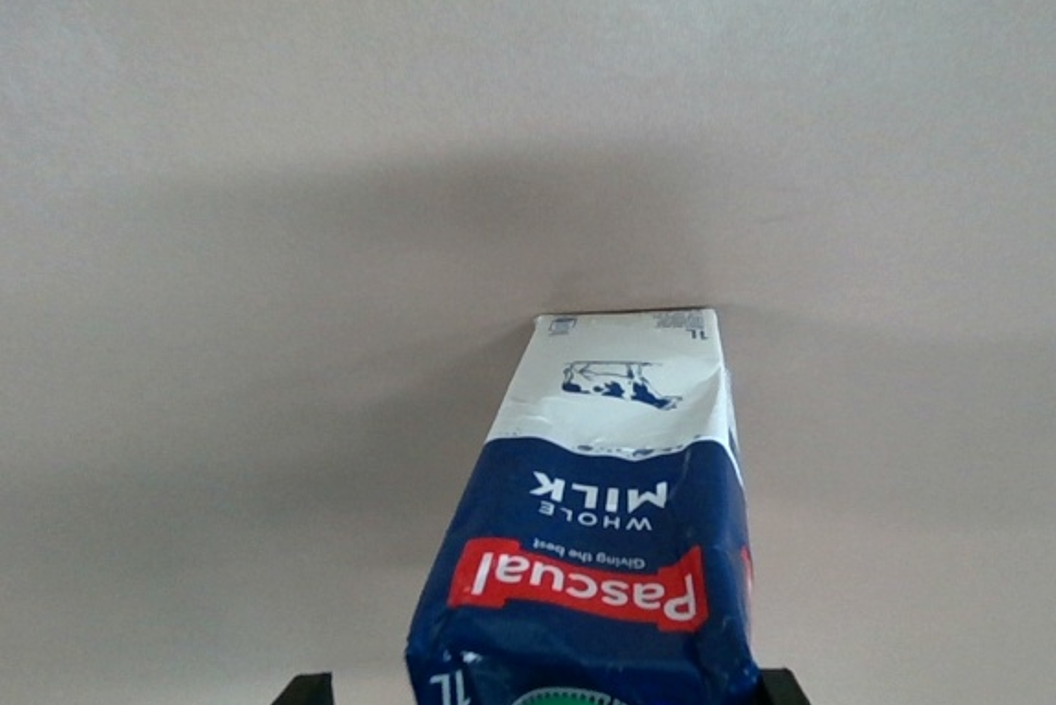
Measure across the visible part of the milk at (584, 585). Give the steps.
Physical size ≈ 6.5 cm
Endpoints: (425, 585), (749, 585)
Apparent size = 749 − 425 = 324 px
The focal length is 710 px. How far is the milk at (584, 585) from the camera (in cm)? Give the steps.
Depth = focal length × physical size / apparent size = 710 × 6.5 / 324 = 14.2 cm
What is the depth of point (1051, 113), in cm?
25.9
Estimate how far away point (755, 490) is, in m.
0.328
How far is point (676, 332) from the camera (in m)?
0.272
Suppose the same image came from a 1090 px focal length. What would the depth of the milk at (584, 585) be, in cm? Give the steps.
Depth = focal length × physical size / apparent size = 1090 × 6.5 / 324 = 21.9 cm
